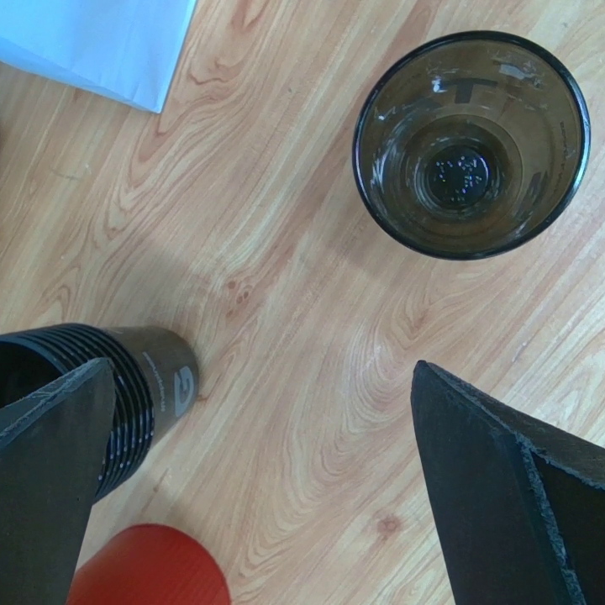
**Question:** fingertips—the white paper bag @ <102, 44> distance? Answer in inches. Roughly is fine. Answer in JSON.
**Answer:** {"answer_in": 9}

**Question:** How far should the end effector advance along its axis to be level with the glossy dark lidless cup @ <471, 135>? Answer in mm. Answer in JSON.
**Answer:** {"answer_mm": 182}

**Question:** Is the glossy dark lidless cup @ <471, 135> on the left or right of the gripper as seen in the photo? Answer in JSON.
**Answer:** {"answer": "right"}

